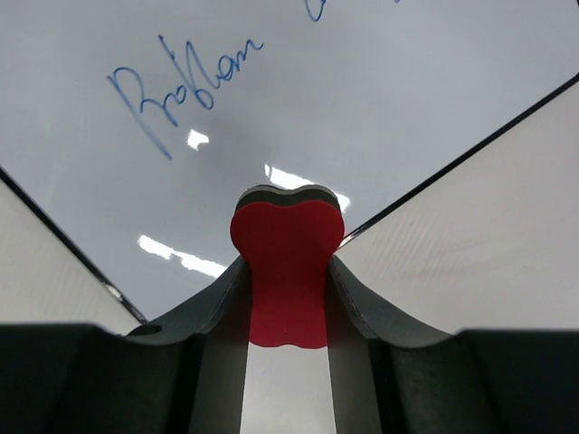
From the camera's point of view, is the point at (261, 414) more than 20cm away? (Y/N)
Y.
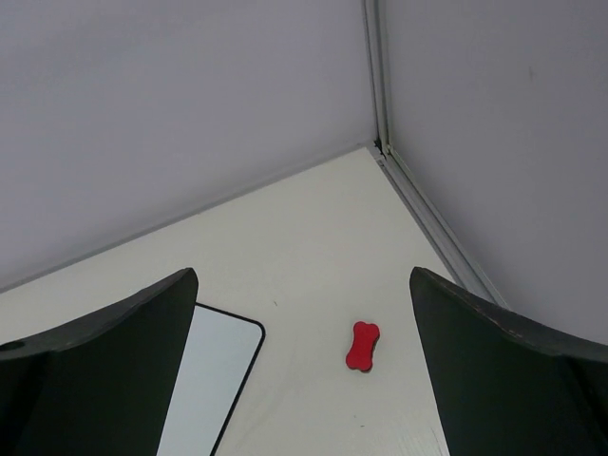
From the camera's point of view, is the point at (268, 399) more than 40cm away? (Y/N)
Y.
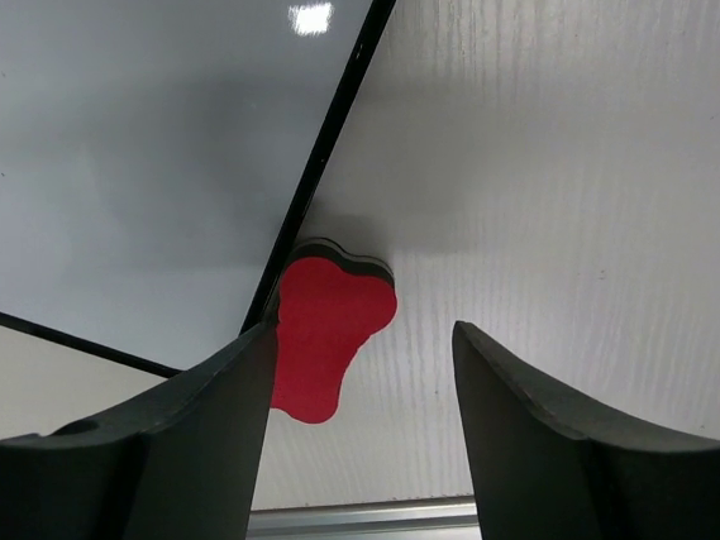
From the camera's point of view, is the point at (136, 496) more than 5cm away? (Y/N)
Y.
